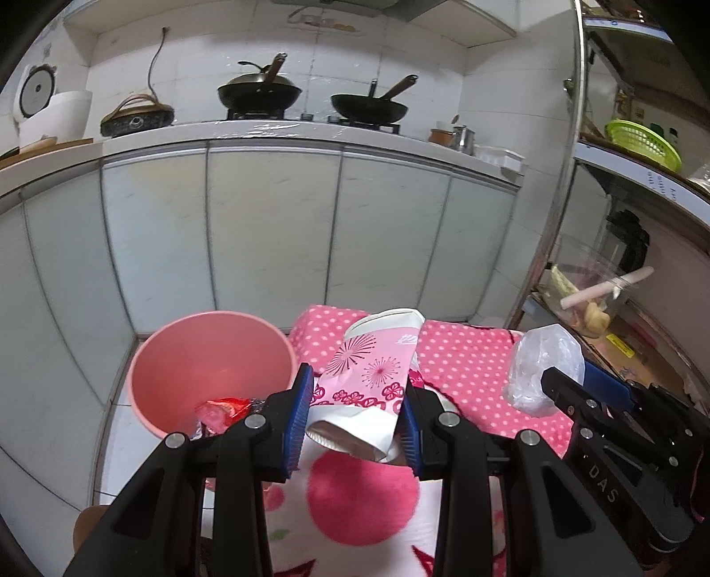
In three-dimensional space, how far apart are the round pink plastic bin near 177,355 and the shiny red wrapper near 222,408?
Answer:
121 millimetres
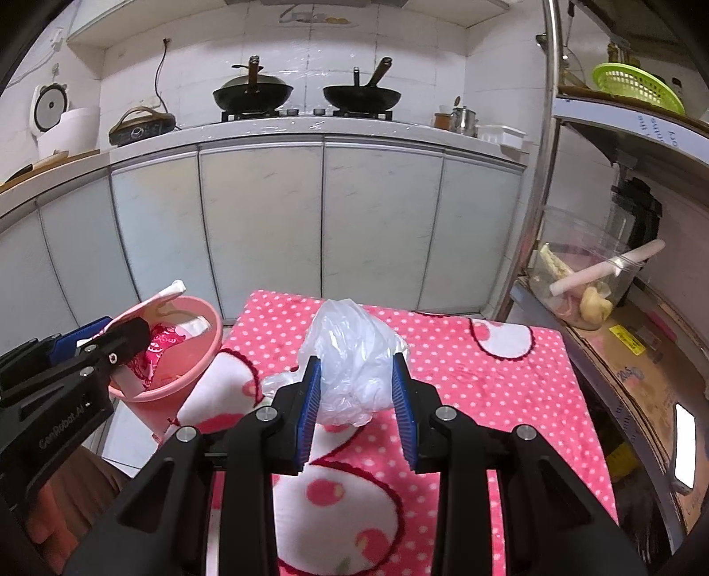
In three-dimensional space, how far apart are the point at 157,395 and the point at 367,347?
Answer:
281 millimetres
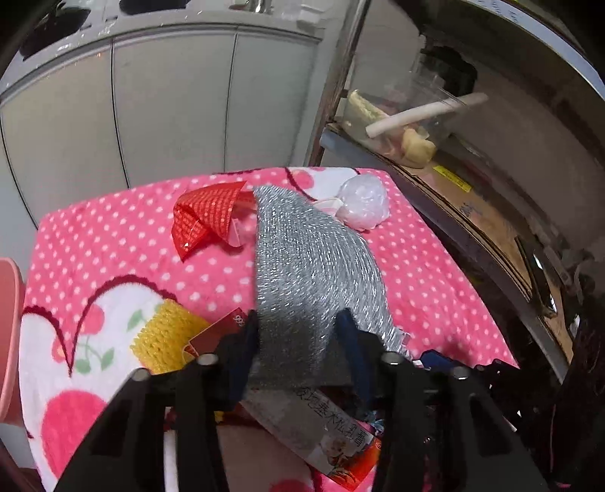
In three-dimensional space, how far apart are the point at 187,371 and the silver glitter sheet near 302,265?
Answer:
88 millimetres
